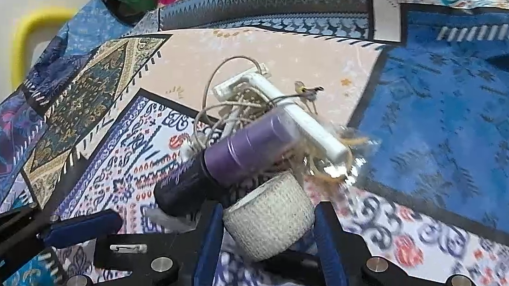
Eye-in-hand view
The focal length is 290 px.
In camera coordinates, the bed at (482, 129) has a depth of 13 centimeters.
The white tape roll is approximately 4 centimeters in width.
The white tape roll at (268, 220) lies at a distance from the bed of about 13 centimeters.
